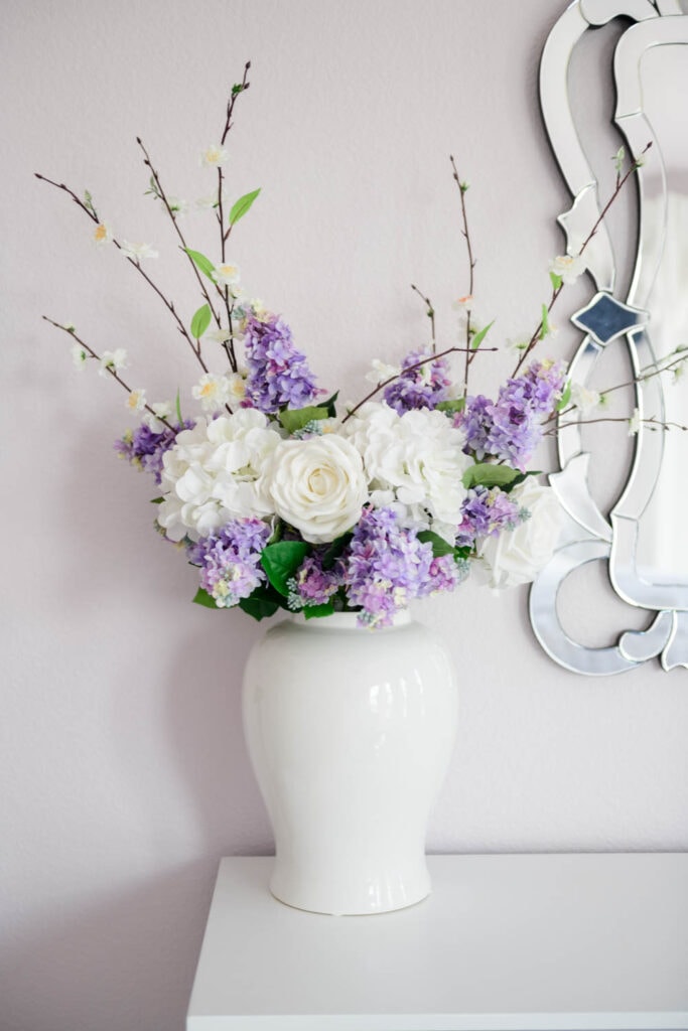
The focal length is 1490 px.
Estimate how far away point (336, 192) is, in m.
1.57
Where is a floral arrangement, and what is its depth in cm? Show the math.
Pixel: (327, 461)
Edges: (50, 320), (554, 544)
Apparent size = sqrt((554 - 50)^2 + (544 - 320)^2) = 552 px
Physical size: about 49.9 cm
Distance = focal length * physical size / apparent size = 1490 * 49.9 / 552 = 134.7 cm
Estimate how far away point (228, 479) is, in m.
1.32
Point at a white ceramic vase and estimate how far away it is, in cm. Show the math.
Pixel: (349, 757)
Edges: (347, 612), (351, 913)
Apparent size = sqrt((351 - 347)^2 + (913 - 612)^2) = 301 px
Physical size: about 28.2 cm
Distance = focal length * physical size / apparent size = 1490 * 28.2 / 301 = 139.6 cm
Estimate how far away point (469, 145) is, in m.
1.58
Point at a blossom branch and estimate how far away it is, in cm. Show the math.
Pixel: (471, 266)
Edges: (450, 155), (467, 392)
Apparent size = sqrt((467 - 450)^2 + (392 - 155)^2) = 238 px
Physical size: about 23.7 cm
Distance = focal length * physical size / apparent size = 1490 * 23.7 / 238 = 148.4 cm
